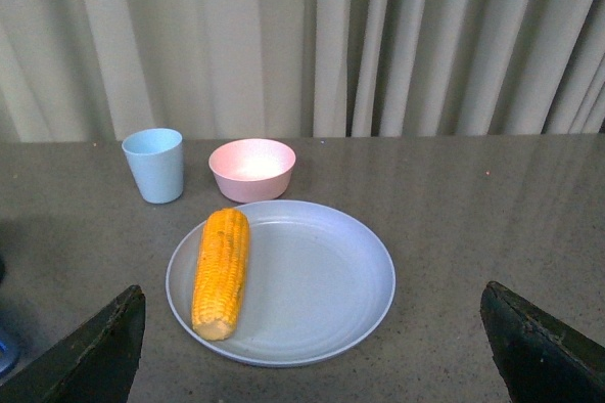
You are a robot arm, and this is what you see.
**How far should I advance the hand so its fingertips are level with the corn at pixel [220, 279]? Report lengths in millimeters. Number only.**
206

**How far are the fingers' ends from the plate at pixel [320, 274]? Report lengths in millimeters. Number only.**
333

**The corn at pixel [220, 279] — left of the gripper or not? Reply YES or NO.**
YES

